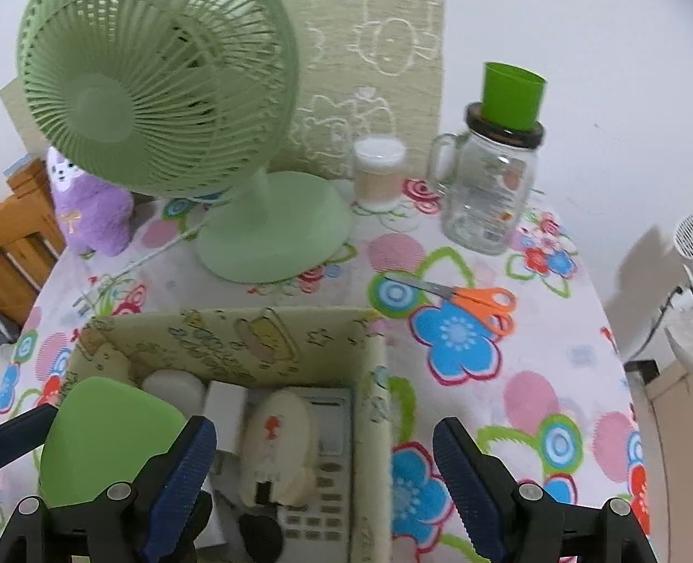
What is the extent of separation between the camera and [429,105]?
1.179ft

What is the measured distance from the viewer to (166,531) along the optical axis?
5.9cm

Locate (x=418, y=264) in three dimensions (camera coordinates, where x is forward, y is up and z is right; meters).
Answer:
(0.330, 0.018, 0.070)

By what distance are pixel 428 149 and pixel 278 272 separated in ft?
0.806

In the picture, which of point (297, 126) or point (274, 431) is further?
point (297, 126)

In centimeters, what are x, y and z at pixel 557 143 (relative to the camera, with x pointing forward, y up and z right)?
(37.7, 20.0, 28.8)

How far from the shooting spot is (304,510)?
6.64 inches

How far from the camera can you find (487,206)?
290mm

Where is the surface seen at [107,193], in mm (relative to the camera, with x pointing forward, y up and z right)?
(331, 118, -284)

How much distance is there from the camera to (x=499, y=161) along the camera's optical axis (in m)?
0.257

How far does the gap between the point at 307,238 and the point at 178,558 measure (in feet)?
0.979

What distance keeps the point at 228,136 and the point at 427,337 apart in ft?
0.696

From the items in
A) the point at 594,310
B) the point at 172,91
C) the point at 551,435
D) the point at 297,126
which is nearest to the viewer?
the point at 172,91

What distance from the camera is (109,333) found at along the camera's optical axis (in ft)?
0.613

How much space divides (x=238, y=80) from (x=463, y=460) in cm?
18.8

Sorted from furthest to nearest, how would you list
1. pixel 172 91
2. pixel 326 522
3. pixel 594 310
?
pixel 594 310
pixel 326 522
pixel 172 91

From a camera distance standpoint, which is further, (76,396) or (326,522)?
(326,522)

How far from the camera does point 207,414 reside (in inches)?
7.63

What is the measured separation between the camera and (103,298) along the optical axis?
1.070ft

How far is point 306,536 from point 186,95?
0.832 ft

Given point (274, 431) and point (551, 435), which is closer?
point (274, 431)

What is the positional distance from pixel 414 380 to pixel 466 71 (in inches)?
13.36

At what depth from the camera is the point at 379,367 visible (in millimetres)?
158
